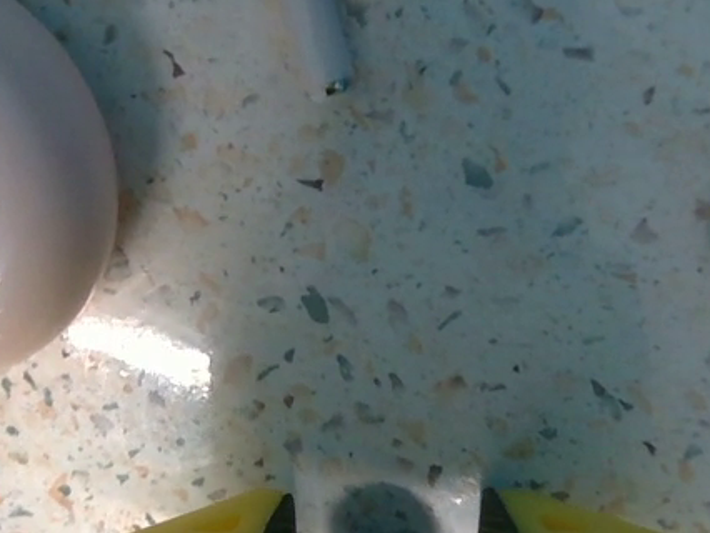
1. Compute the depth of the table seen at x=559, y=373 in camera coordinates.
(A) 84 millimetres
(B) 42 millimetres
(A)
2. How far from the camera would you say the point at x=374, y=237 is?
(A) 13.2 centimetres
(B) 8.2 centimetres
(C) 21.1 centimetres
(B)
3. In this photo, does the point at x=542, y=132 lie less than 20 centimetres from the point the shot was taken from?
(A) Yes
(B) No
(A)
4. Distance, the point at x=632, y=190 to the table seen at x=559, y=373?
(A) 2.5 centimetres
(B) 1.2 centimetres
(A)
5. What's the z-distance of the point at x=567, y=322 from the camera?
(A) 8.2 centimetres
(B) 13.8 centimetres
(A)
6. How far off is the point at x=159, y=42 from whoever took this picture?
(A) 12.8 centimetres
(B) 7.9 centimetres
(B)
